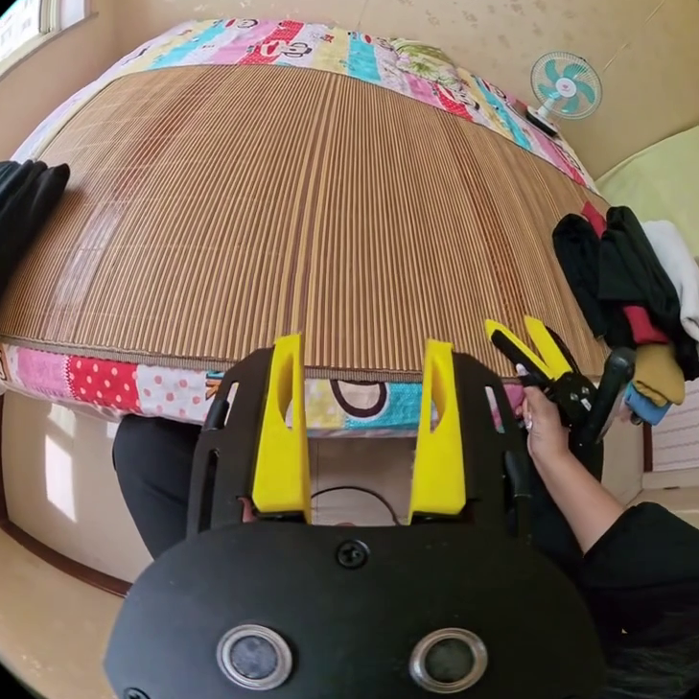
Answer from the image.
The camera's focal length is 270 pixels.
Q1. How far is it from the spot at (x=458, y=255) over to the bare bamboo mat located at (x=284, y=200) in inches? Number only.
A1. 12.1

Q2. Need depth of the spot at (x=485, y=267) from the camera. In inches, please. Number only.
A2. 17.7

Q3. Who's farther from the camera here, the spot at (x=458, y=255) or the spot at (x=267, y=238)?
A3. spot at (x=458, y=255)

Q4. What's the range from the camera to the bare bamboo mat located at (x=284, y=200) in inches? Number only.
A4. 14.8

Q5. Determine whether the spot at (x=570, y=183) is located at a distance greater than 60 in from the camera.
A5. No

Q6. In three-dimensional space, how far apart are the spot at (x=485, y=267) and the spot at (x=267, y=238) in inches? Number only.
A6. 14.9

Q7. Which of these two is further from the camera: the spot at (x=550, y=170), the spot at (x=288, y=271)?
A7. spot at (x=550, y=170)

